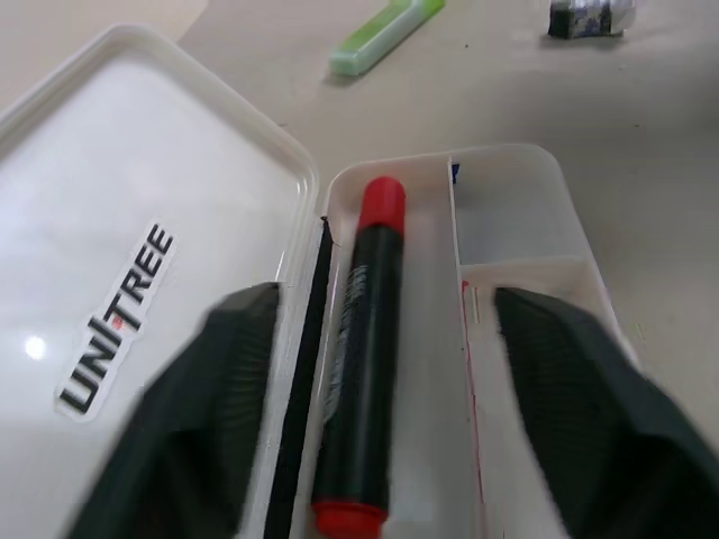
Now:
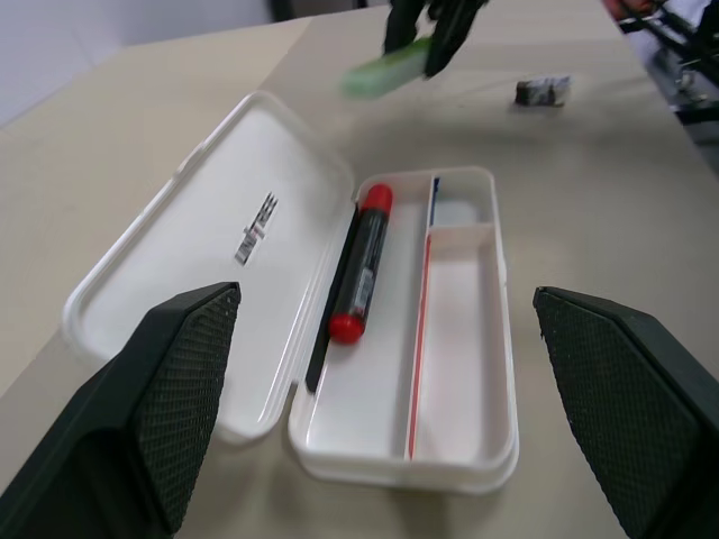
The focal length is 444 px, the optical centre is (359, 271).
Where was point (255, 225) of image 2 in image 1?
[120, 302]
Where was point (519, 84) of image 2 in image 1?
[554, 7]
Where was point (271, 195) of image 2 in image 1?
[157, 231]
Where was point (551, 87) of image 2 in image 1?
[606, 7]
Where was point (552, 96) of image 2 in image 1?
[606, 21]
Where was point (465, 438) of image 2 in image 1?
out of view
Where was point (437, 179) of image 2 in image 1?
[456, 164]
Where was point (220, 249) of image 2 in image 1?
[20, 388]
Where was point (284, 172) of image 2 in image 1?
[191, 175]
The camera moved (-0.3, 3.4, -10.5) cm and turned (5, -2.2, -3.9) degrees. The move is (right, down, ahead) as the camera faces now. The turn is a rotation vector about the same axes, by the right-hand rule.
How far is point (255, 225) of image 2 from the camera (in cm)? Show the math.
Same point in image 1: (120, 302)
Lens distortion: small
Without the rotation = (120, 302) rotated by (-5, 2.2, 3.9) degrees = (137, 325)
Shift in x = 137 - 255 = -118 px
Pixels from centre = 137 - 359 = -222 px
Depth = (focal length × move right - pixels from centre × move ahead) / shift = (444 × (-0.3) - (-222) × (-10.5)) / (-118) = (-133.2 - 2331) / (-118) = -2464.2 / (-118) = 20.9 cm
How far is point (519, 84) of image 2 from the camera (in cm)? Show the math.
Same point in image 1: (554, 7)
Lens distortion: small
Without the rotation = (554, 7) rotated by (-5, 2.2, 3.9) degrees = (581, 67)
Shift in x = 581 - 519 = 62 px
Pixels from centre = 581 - 359 = 222 px
Depth = (focal length × move right - pixels from centre × move ahead) / shift = (444 × (-0.3) - 222 × (-10.5)) / 62 = (-133.2 - (-2331)) / 62 = 2197.8 / 62 = 35.4 cm
